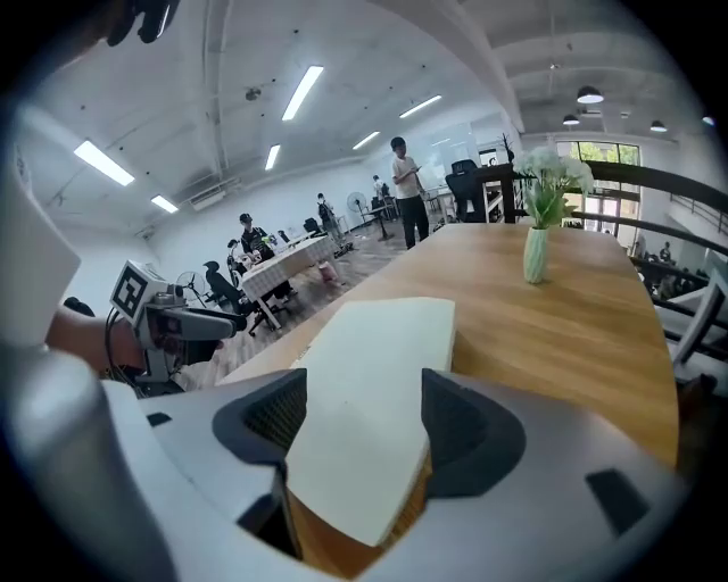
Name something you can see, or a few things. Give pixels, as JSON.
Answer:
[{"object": "pale green vase", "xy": [536, 256]}]

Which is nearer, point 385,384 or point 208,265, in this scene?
point 385,384

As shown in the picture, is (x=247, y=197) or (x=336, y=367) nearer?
(x=336, y=367)

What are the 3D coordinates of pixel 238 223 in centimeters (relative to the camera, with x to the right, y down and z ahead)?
(-368.2, -191.3, 424.0)

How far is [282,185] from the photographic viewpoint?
15.186 feet

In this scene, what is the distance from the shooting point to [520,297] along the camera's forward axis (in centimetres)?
29.3

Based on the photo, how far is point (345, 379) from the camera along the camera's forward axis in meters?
0.22

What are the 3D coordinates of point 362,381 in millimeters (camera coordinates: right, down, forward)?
(-2, 122, 210)

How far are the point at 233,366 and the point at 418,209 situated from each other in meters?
3.22

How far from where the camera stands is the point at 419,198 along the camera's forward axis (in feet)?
7.58

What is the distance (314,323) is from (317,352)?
0.703 feet

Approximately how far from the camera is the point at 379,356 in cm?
23.8

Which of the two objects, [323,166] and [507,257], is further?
[323,166]

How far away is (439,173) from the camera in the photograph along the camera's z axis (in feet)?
14.30

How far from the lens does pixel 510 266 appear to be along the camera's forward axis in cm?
39.0

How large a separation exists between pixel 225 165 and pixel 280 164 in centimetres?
164.7

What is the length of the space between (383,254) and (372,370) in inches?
116.14

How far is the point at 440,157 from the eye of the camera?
4.04 metres
